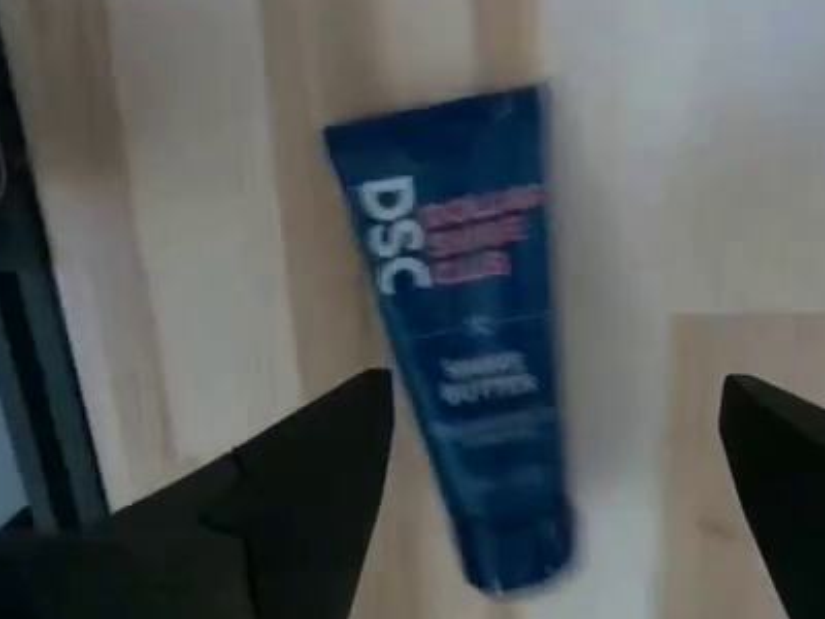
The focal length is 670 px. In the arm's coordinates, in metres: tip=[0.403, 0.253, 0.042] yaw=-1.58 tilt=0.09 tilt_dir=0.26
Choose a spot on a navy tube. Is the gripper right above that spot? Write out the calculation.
Navy tube: at (456, 341)
Where the gripper would land: (551, 342)
Gap right in the picture ≈ -0.019 m
Gap up in the picture ≈ 0.001 m
Picture right, in the arm's axes = (cos(yaw), sin(yaw)) = (cos(-1.58), sin(-1.58)) = (-0.009, -1.000)
Picture up, in the arm's axes = (-sin(yaw), cos(yaw)) = (1.000, -0.009)
Move = gap right · picture right + gap up · picture up = -0.019 · (-0.009, -1.000) + 0.001 · (1.000, -0.009) = (0.001, 0.019) m
Target = tip + move = (0.403, 0.253) + (0.001, 0.019) = (0.404, 0.272) m
Distance to move = √(0.001² + 0.019²) = 0.019 m
Lined up (within 0.02 m)? 0.019 < 0.02, so yes
